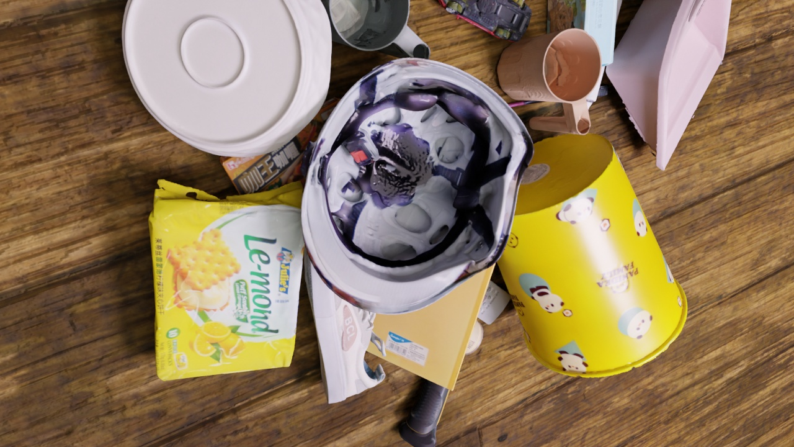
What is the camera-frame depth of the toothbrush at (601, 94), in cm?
78.8
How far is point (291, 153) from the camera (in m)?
0.64
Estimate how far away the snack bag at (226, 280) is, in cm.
64.1
